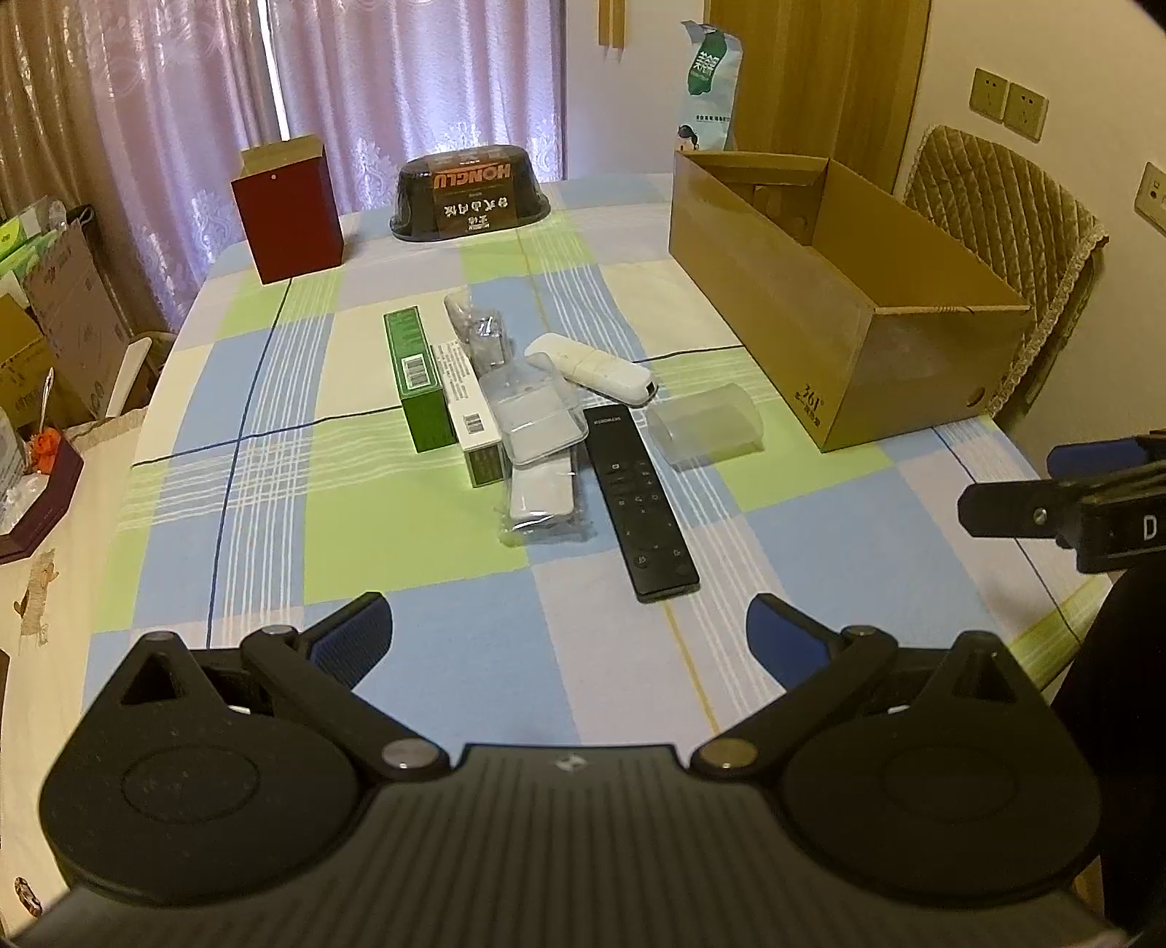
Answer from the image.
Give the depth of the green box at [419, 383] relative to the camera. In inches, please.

14.2 in

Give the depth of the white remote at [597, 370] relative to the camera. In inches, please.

16.8 in

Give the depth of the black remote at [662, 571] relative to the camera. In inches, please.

12.1 in

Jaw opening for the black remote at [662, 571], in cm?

3.8 cm

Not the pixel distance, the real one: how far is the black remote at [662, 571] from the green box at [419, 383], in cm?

20.3 cm

